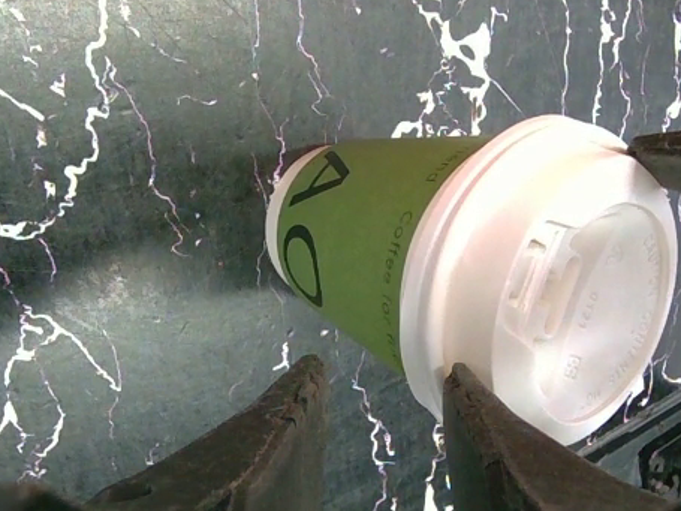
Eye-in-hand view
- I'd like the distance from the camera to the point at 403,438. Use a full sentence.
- The z-distance from the camera to the point at 403,438 is 11.8 inches.
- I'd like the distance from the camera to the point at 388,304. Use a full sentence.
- The z-distance from the camera to the point at 388,304 is 6.2 inches.
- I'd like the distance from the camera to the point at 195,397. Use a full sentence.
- The z-distance from the camera to the point at 195,397 is 9.4 inches.
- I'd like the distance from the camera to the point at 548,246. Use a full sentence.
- The z-distance from the camera to the point at 548,246 is 5.5 inches.
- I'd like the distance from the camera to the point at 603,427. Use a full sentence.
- The z-distance from the camera to the point at 603,427 is 15.7 inches.
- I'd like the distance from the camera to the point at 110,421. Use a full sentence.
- The z-distance from the camera to the point at 110,421 is 8.7 inches.
